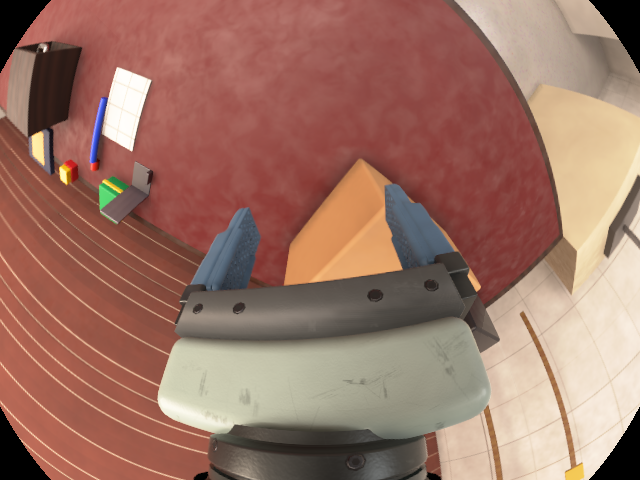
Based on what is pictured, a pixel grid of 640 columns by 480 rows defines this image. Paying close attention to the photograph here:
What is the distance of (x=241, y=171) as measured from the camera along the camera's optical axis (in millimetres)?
370

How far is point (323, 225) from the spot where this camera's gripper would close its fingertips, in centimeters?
19.8

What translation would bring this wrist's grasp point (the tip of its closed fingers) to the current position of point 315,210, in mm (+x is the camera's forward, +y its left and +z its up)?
(271, 8, 38)

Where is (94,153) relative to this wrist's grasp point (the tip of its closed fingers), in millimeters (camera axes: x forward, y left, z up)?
(127, 525, 182)

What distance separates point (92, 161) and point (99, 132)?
75 millimetres

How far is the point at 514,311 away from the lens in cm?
103.7

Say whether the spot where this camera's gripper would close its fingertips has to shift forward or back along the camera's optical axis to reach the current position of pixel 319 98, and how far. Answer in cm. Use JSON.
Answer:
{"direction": "forward", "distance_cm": 14.3}

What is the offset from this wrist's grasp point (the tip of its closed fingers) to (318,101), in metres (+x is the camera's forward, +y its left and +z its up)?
(0.146, 0.001, 0.201)

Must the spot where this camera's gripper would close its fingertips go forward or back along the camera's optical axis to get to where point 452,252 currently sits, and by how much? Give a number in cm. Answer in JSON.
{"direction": "back", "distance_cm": 7.5}

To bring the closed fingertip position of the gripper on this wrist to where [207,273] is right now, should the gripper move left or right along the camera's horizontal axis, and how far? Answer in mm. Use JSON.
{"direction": "left", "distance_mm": 54}

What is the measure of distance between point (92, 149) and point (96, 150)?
1.2 cm

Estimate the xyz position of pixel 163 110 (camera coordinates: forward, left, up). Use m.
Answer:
(0.280, 0.292, 0.241)

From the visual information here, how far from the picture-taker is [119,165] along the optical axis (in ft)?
1.085

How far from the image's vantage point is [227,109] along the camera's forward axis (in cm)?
29.7

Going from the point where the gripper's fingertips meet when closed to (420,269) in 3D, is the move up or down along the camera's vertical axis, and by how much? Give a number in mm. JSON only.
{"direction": "down", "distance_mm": 29}

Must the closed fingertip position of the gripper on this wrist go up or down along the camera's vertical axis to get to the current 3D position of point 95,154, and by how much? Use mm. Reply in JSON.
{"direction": "up", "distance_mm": 181}

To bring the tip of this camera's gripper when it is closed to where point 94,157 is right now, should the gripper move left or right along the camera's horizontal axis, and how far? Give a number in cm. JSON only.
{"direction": "left", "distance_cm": 53.0}

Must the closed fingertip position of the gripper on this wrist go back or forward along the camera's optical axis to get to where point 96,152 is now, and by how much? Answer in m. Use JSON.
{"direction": "forward", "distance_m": 0.131}

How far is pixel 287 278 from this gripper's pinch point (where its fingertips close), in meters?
0.251

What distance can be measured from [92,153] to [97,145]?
2.3 centimetres
